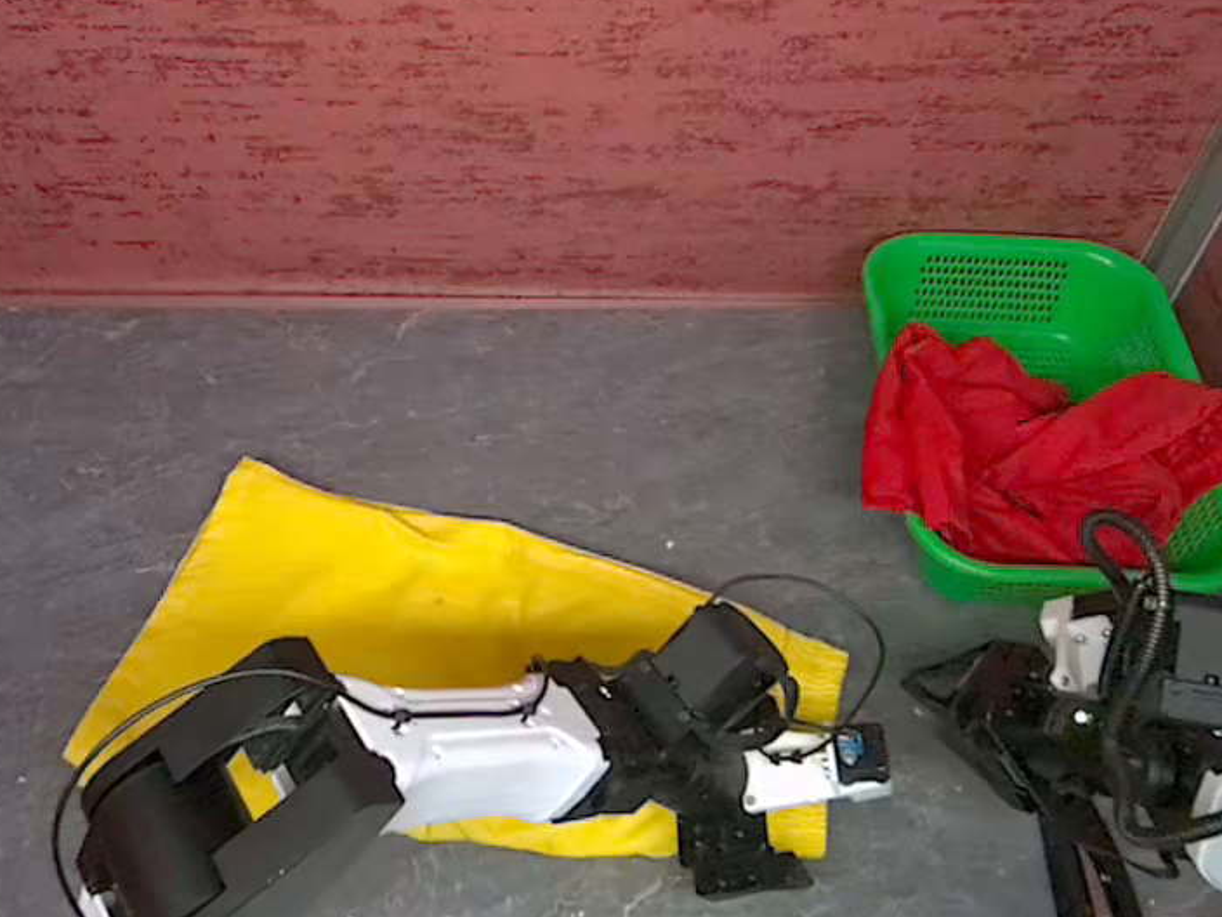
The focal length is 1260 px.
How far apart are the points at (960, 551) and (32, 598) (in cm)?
73.4
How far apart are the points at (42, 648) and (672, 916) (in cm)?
52.3
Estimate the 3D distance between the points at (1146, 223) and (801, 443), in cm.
40.7
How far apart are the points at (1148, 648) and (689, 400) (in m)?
0.520
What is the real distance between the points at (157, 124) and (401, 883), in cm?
67.0
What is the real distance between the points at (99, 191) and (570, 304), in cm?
46.4
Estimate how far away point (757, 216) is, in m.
1.194
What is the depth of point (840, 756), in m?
0.764
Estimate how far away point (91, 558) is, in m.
1.050
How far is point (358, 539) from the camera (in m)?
1.053
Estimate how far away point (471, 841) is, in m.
0.885
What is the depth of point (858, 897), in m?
0.876
